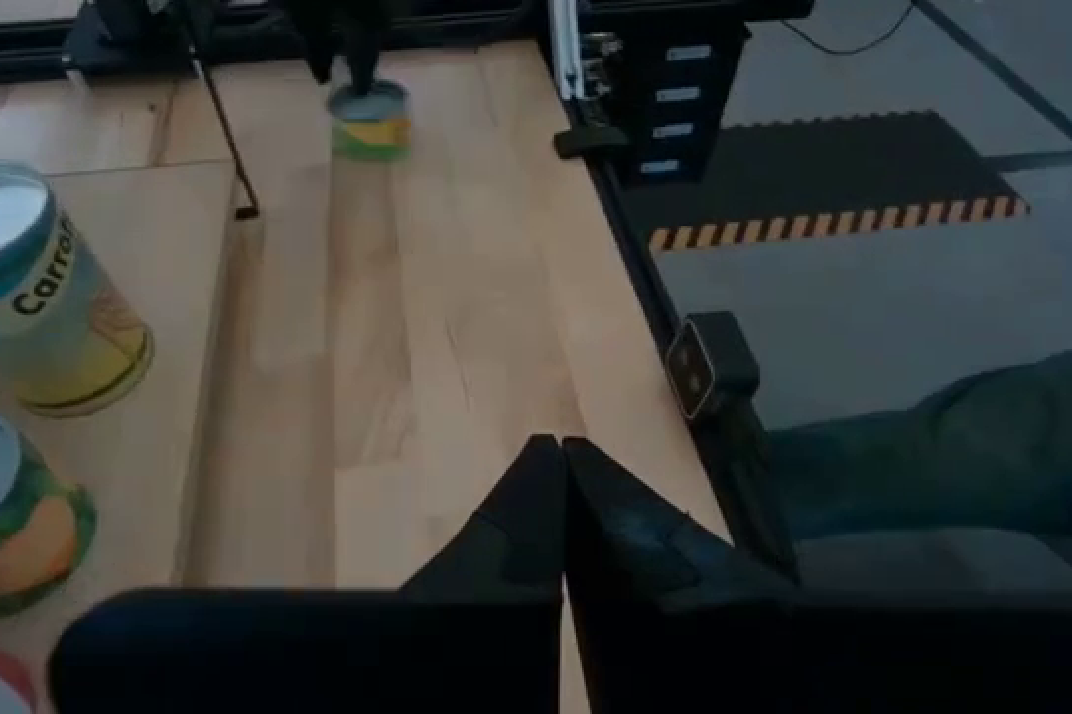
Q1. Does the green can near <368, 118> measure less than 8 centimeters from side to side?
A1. Yes.

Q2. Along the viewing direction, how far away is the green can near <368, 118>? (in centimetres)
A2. 48.9 centimeters.

